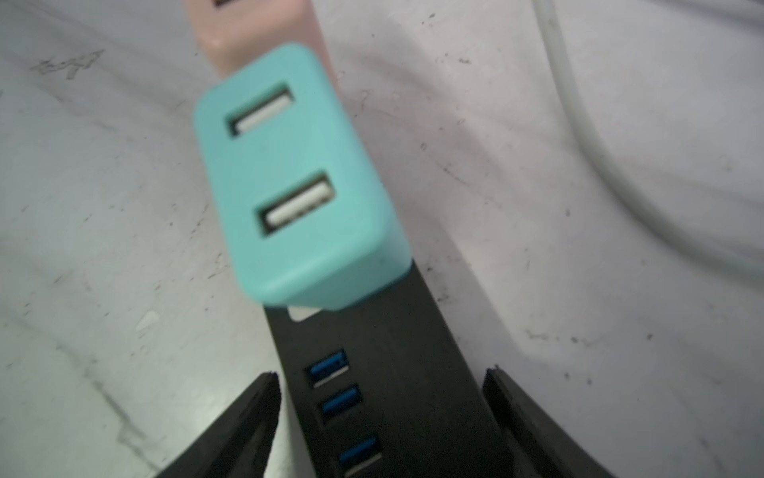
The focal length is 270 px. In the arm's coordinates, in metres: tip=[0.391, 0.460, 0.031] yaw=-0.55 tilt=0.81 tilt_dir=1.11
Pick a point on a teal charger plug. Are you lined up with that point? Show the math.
Teal charger plug: pixel (314, 233)
Going straight down, the gripper lands at: (374, 384)
Offset right in the picture ≈ -0.002 m
Offset up in the picture ≈ 0.029 m
Picture right, in the arm's axes = (cos(yaw), sin(yaw)) = (cos(-0.55), sin(-0.55)) = (0.853, -0.523)
Picture up, in the arm's axes = (-sin(yaw), cos(yaw)) = (0.523, 0.853)
Move = offset right × picture right + offset up × picture up = -0.002 × (0.853, -0.523) + 0.029 × (0.523, 0.853) = (0.013, 0.026) m
Goal = tip + move = (0.391, 0.460) + (0.013, 0.026) = (0.404, 0.486) m
Distance to move = √(0.013² + 0.026²) = 0.029 m
Lined up (within 0.02 m)? 0.029 ≥ 0.02, so no
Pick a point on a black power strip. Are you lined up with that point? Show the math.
Black power strip: pixel (394, 414)
Going straight down, the gripper lands at: (374, 384)
Offset right in the picture ≈ 0.007 m
Offset up in the picture ≈ -0.003 m
Picture right, in the arm's axes = (cos(yaw), sin(yaw)) = (cos(-0.55), sin(-0.55)) = (0.853, -0.523)
Picture up, in the arm's axes = (-sin(yaw), cos(yaw)) = (0.523, 0.853)
Move = offset right × picture right + offset up × picture up = 0.007 × (0.853, -0.523) + (-0.003) × (0.523, 0.853) = (0.004, -0.006) m
Goal = tip + move = (0.391, 0.460) + (0.004, -0.006) = (0.395, 0.454) m
Distance to move = √(0.004² + (-0.006)²) = 0.007 m
Lined up (within 0.02 m)? 0.007 < 0.02, so yes
